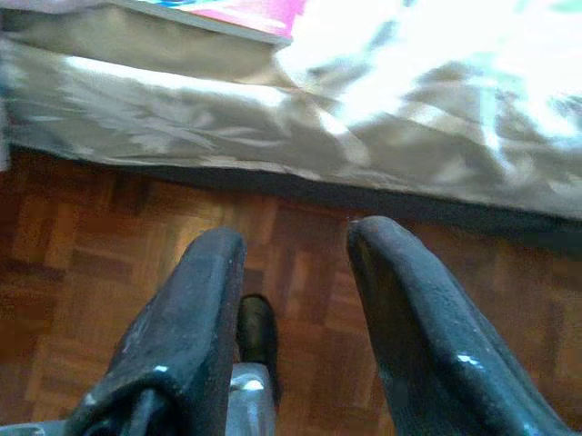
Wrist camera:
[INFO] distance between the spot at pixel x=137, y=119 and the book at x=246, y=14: 166 mm
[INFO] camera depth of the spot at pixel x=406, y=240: 81 mm
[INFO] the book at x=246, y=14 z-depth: 236 mm
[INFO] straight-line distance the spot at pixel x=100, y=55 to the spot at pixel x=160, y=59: 47 mm
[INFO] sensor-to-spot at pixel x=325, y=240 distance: 666 mm
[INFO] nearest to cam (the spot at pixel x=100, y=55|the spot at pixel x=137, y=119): the spot at pixel x=100, y=55
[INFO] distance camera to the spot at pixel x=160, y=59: 265 mm
